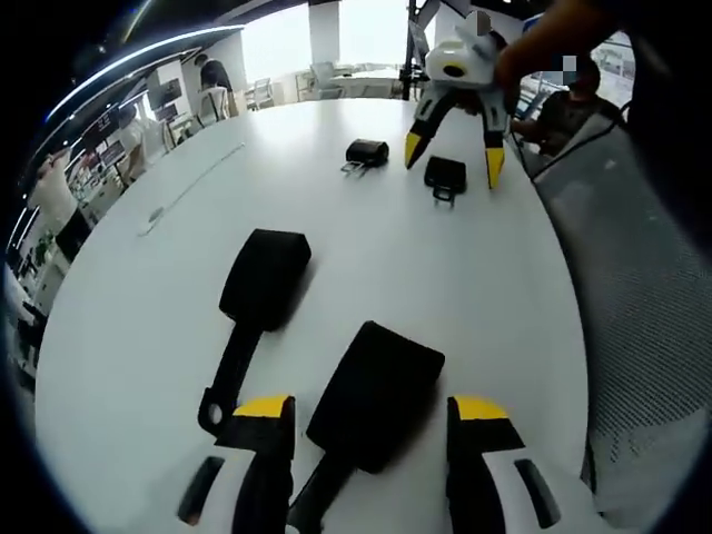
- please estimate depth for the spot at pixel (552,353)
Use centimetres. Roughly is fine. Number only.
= 13
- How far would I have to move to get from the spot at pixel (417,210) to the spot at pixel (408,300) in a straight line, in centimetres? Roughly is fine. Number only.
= 11
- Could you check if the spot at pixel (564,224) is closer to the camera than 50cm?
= yes
